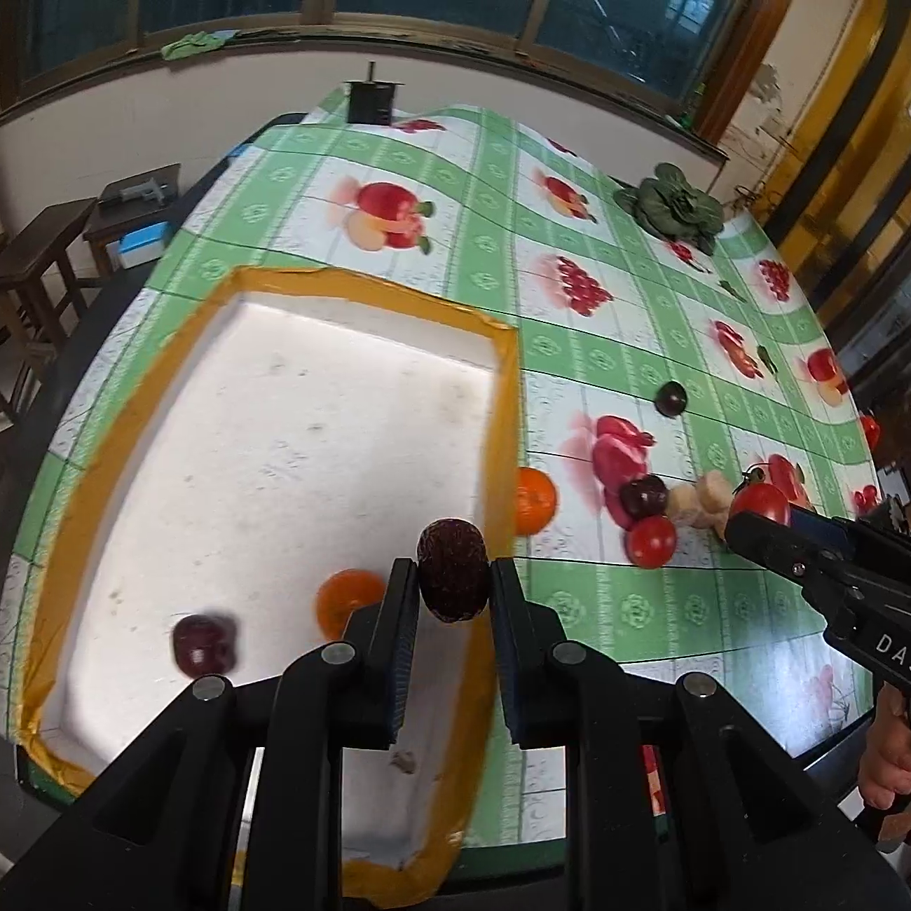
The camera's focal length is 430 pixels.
Q1. Is the orange located at <537, 497> supposed to come closer to the camera or go farther from the camera to get to the dark brown wrinkled fruit located at <451, 545>?
A1. closer

Q2. is the dark brown wrinkled fruit located at <451, 545> too wide for a gripper opening of 4 cm? Yes or no?
A2. no

Q3. Is the dark brown wrinkled fruit located at <451, 545> farther from or closer to the camera than the red tomato located at <649, 542>? State which.
A3. closer

Q4. Getting the dark brown wrinkled fruit located at <451, 545> to the red tomato located at <649, 542> means moving it which way on screen, right or left?
A4. right

